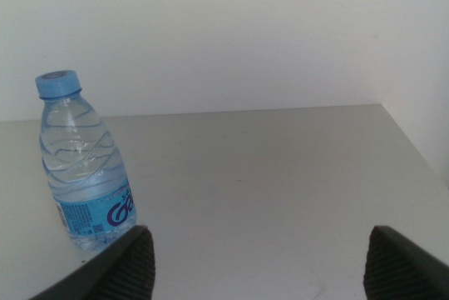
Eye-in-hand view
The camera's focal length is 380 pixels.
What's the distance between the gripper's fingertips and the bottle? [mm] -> 232mm.
